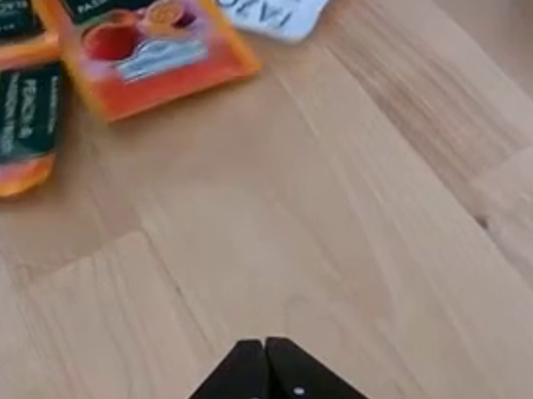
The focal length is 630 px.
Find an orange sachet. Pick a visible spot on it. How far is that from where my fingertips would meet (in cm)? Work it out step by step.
Where the fingertips would meet: pixel (264, 370), depth ≈ 11.0 cm
Orange sachet: pixel (154, 49), depth ≈ 23.6 cm
Ahead = object depth - fingertip depth = 23.6 - 11.0 = 12.6 cm
Right of the fingertips ≈ -2.9 cm
Down from the fingertips ≈ -9.8 cm
Distance = √(ahead² + right² + down²) = √(12.6² + (-2.9)² + (-9.8)²) = 16.2 cm
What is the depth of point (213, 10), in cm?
24.1
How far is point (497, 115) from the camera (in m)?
0.215
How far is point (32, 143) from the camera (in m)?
0.220
